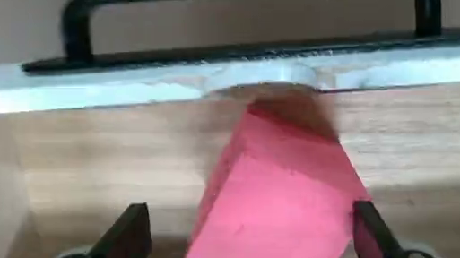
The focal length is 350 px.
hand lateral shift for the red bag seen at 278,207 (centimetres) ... right by 1.0
